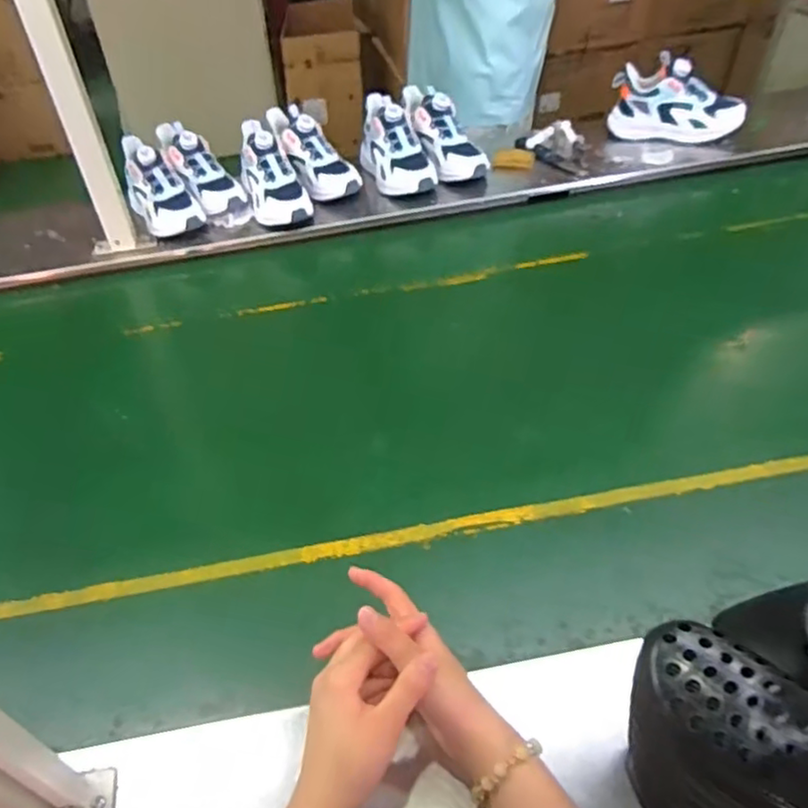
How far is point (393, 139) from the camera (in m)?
1.056
